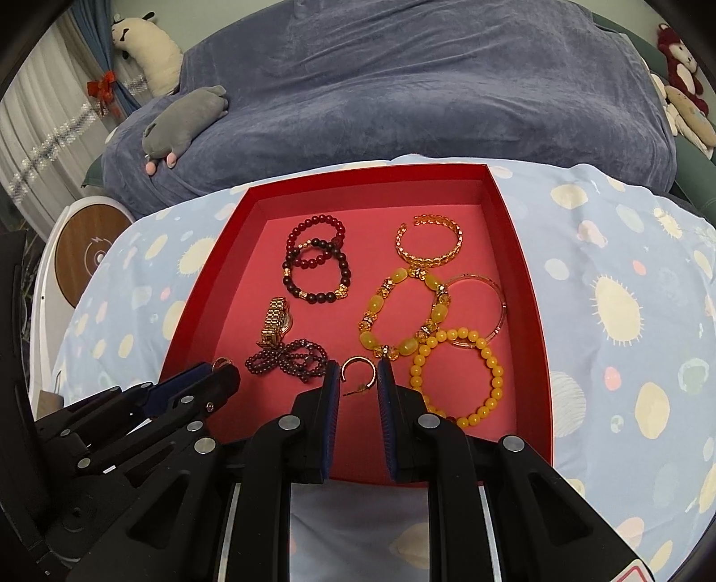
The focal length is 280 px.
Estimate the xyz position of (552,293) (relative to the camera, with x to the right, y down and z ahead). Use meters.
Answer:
(0.153, -0.006, 0.182)

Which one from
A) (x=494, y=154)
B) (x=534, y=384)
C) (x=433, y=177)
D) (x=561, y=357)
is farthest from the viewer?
(x=494, y=154)

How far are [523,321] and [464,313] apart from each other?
0.162 ft

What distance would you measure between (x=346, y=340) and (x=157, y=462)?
15.2cm

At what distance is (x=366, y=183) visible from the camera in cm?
24.8

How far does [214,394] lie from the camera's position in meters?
0.12

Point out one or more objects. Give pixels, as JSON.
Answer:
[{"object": "chunky amber-and-gold bracelet", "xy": [376, 309]}]

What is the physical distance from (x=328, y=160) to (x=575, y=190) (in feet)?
2.06

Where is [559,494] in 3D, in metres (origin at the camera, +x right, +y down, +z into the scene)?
(0.050, 0.048, 0.042)

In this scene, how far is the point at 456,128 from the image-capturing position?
0.58 m

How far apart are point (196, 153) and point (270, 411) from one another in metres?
0.96

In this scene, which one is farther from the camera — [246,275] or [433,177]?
[246,275]

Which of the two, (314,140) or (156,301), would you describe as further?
(314,140)

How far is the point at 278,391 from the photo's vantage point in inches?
7.37

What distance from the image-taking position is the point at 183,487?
0.05 m

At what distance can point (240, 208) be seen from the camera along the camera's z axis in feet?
0.82

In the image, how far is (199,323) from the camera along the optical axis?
7.88 inches

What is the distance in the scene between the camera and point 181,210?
40.0cm
